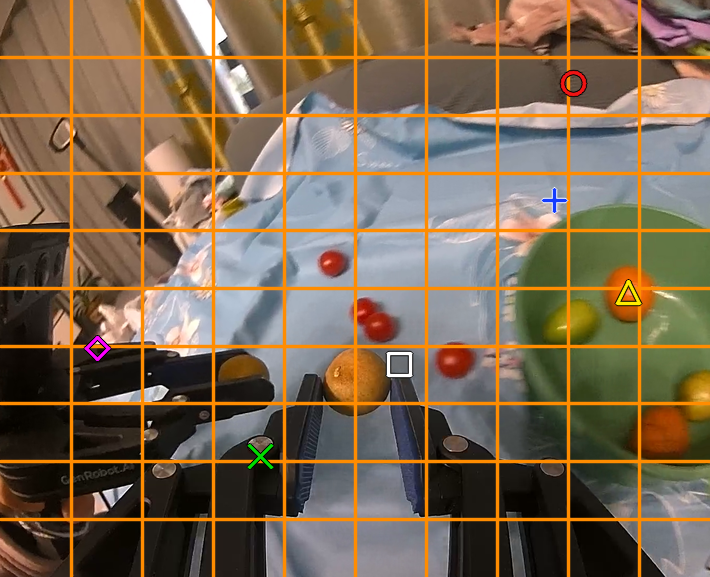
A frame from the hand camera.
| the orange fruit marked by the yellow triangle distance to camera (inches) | 7.2 |
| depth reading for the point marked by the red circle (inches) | 15.3 |
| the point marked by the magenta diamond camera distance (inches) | 6.0 |
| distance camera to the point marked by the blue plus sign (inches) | 12.6 |
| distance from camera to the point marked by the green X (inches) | 2.8 |
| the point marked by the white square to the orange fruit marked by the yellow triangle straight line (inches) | 7.9 |
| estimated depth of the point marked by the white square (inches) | 10.5 |
